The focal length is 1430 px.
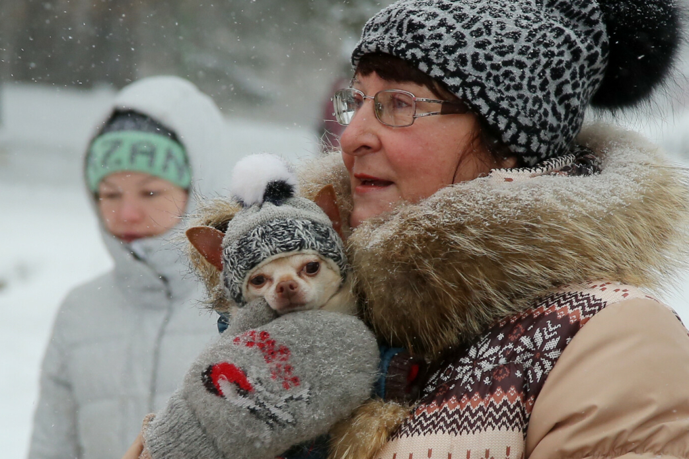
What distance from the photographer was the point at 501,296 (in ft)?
8.52

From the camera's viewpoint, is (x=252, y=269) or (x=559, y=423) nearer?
(x=559, y=423)

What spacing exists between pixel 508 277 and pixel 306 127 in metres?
24.2

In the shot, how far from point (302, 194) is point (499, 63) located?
0.73 metres

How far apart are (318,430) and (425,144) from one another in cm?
82

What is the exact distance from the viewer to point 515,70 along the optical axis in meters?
3.00

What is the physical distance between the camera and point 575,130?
3.27 metres

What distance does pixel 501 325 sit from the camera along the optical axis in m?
2.62

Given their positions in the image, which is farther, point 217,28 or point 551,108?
point 217,28

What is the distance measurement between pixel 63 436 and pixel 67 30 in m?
21.7

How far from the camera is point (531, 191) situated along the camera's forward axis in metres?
2.69

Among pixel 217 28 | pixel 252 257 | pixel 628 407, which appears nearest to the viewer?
pixel 628 407

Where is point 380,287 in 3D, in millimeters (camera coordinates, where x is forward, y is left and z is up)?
(2689, -68, -109)

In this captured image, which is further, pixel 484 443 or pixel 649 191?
pixel 649 191

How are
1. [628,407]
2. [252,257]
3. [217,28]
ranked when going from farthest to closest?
[217,28]
[252,257]
[628,407]

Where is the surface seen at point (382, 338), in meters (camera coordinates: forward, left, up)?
(2.84, -0.07, -0.22)

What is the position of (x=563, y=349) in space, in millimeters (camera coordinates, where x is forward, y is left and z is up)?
(2412, -371, -203)

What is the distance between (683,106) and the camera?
416cm

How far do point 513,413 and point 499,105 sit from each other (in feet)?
2.83

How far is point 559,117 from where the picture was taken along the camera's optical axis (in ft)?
10.2

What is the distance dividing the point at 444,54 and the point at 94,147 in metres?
3.05

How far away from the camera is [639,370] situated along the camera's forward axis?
227cm

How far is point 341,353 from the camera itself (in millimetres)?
2529
